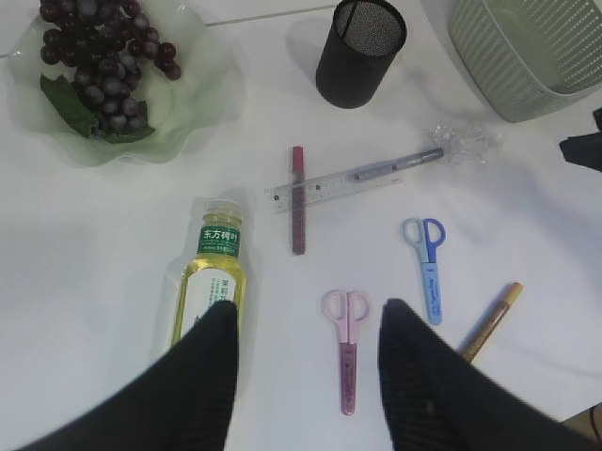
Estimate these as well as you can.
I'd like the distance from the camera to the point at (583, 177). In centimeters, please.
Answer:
~61.5 centimeters
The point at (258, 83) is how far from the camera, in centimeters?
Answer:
~57.5 centimeters
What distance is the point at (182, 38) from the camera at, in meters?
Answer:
~0.535 meters
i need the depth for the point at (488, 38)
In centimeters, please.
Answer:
~56.7 centimeters
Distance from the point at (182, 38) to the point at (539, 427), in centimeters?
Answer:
~54.8 centimeters
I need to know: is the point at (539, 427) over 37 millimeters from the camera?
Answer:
Yes
